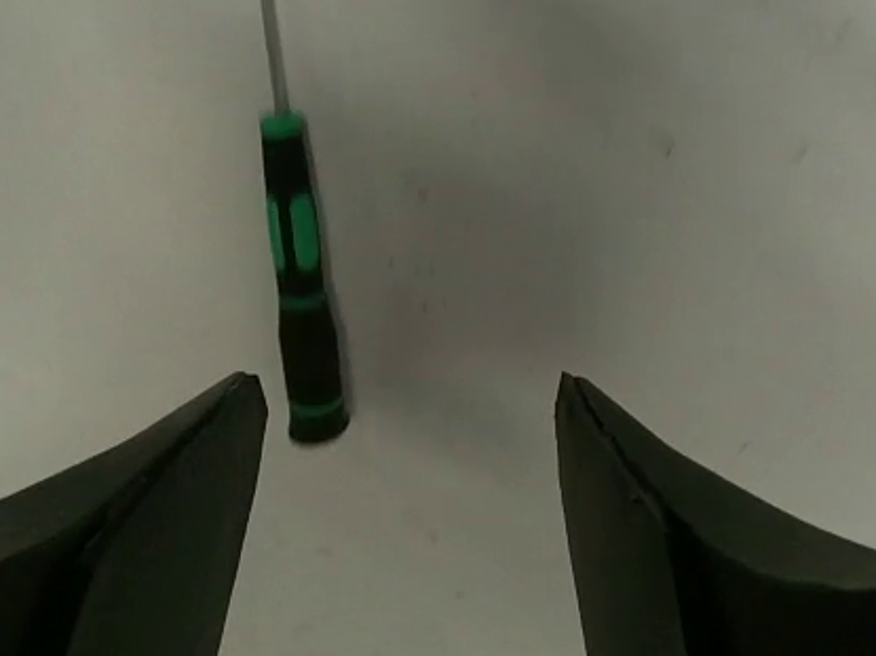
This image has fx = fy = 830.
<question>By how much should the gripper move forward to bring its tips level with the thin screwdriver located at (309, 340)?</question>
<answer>around 54 mm</answer>
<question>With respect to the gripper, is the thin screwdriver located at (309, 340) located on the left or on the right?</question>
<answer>left</answer>
